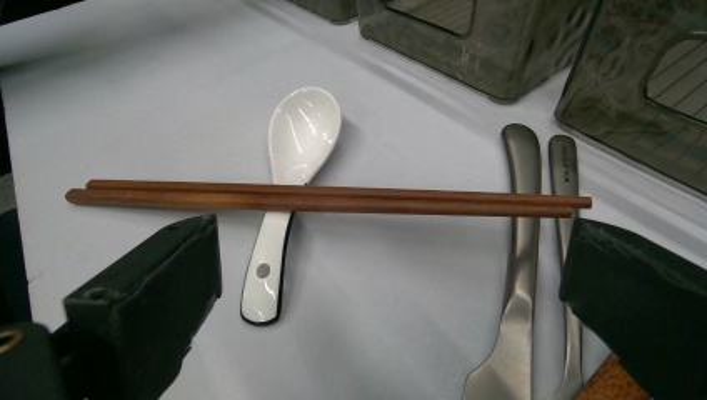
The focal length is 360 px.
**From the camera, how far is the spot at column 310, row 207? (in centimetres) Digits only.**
15.8

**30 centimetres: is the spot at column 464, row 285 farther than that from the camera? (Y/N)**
N

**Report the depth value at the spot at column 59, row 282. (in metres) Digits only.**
0.171

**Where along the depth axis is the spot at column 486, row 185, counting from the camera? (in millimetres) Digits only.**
180

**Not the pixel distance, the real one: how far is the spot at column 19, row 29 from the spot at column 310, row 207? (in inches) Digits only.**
18.7

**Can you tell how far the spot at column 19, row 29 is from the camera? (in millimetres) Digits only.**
406

